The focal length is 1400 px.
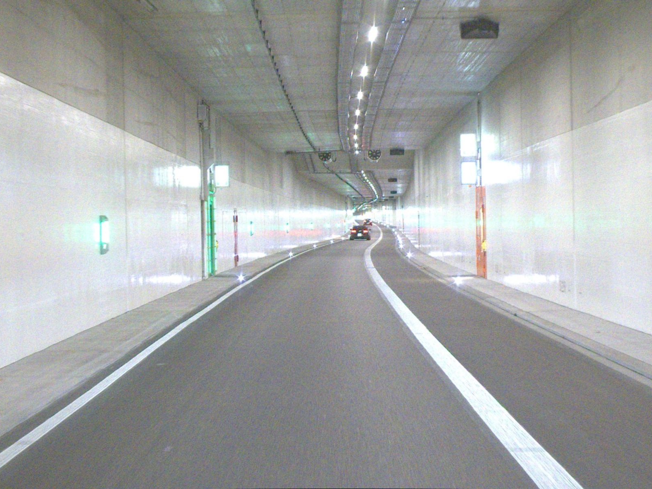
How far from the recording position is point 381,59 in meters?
28.9

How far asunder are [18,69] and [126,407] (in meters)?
4.52

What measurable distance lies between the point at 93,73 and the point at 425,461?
11.2 metres

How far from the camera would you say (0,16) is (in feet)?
45.8

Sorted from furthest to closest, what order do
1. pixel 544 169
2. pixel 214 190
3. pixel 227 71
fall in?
pixel 214 190 → pixel 227 71 → pixel 544 169

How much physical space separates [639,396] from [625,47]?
26.5 ft

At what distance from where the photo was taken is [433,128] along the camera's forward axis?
162ft

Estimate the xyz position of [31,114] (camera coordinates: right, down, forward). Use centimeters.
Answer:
(-322, -141, 1532)

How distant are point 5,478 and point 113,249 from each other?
39.9 ft

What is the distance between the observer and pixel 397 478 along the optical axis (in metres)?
8.76

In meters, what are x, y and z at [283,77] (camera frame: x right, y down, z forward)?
(-0.97, -3.83, 32.20)

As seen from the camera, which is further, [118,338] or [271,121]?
[271,121]

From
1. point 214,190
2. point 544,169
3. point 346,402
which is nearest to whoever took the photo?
point 346,402

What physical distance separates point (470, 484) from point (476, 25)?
53.1 feet

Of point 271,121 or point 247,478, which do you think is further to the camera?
point 271,121

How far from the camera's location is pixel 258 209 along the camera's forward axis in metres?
53.5

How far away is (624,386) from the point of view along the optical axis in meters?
13.9

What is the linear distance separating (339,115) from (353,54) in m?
16.3

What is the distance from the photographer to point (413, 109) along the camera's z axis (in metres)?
41.4

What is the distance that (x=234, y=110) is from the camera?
40.8 meters

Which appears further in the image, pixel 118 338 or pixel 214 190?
pixel 214 190

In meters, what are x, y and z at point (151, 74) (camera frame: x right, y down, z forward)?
(-3.16, -3.05, 25.27)

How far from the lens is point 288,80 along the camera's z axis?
107 feet
